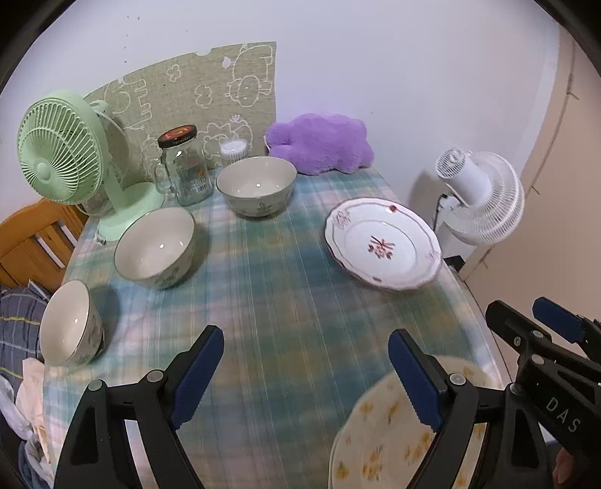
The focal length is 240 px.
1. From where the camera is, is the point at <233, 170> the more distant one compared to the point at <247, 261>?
yes
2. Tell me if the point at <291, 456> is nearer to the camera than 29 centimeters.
yes
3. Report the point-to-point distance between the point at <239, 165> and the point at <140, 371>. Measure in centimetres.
Looks like 34.7 centimeters.
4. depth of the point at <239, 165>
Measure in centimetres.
Roughly 37.9 centimeters from the viewpoint.
